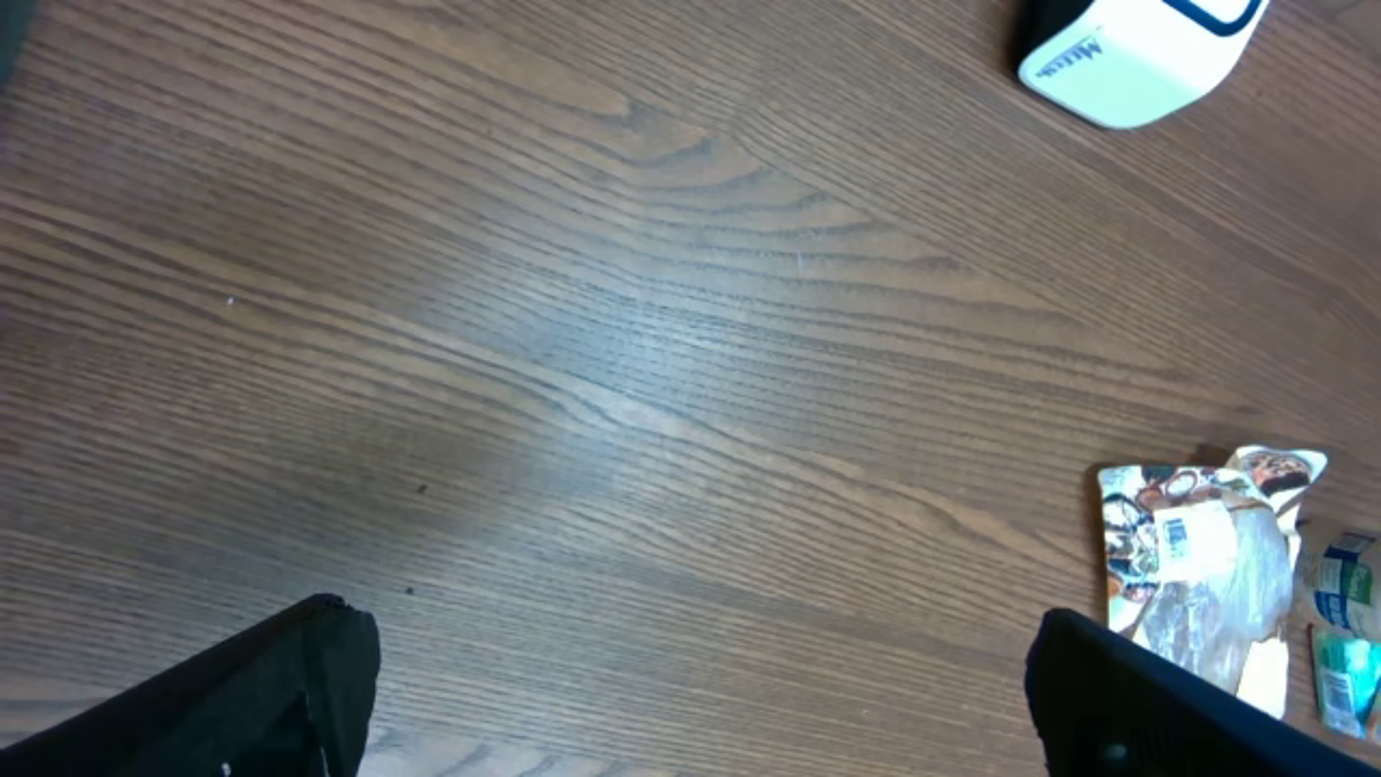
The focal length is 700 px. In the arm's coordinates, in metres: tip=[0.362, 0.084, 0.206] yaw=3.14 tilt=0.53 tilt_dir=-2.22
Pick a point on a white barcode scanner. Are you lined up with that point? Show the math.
White barcode scanner: pixel (1125, 57)
Spot straight below the gripper: (522, 448)
Error right in the image: about 0.274 m
Error up in the image: about 0.184 m
Image right, in the arm's axes = (cos(yaw), sin(yaw)) = (cos(3.14), sin(3.14)) = (-1.000, 0.002)
Image up, in the arm's axes = (-sin(yaw), cos(yaw)) = (-0.002, -1.000)
Move = error right * image right + error up * image up = 0.274 * (-1.000, 0.002) + 0.184 * (-0.002, -1.000) = (-0.274, -0.183) m
Goal = tip + move = (0.362, 0.084) + (-0.274, -0.183) = (0.088, -0.099) m
Length of the move = sqrt((-0.274)^2 + (-0.183)^2) = 0.329 m
Lined up (within 0.02 m)? 0.329 >= 0.02, so no
